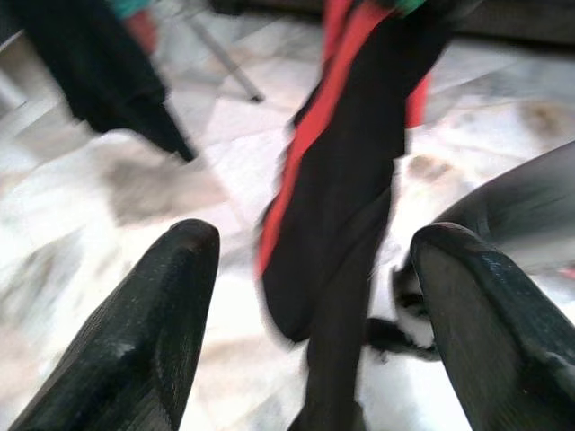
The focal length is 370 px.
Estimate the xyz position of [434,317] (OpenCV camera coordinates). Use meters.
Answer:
(0.036, 0.026, 0.091)

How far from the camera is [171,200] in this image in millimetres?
1069

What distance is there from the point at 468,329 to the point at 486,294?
0.01 m

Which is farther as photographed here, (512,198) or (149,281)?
(512,198)

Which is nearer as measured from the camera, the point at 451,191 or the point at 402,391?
the point at 402,391

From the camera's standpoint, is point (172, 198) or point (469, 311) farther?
point (172, 198)

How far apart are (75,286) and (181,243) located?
104.5 centimetres

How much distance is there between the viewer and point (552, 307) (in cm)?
6.2

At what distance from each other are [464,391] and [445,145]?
1.12 meters

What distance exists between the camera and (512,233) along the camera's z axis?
304 millimetres

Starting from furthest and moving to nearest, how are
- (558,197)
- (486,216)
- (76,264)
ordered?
1. (76,264)
2. (486,216)
3. (558,197)

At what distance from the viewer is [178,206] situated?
41.55 inches

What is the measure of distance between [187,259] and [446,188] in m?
1.04

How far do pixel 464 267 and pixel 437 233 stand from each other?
0.02 m

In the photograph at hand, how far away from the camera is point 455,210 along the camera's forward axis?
36.4cm

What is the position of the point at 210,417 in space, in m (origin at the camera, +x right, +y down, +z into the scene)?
(-0.171, 0.433, 0.775)

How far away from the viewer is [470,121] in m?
1.13

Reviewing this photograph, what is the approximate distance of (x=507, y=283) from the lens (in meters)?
0.07

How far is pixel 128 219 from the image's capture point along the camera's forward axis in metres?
1.04

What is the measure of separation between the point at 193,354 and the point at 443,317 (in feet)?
0.19

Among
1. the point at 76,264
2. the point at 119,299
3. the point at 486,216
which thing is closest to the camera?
the point at 119,299

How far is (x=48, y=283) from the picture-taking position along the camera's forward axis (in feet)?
3.17

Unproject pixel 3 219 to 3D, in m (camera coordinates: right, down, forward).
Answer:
(-0.853, 0.016, 1.076)
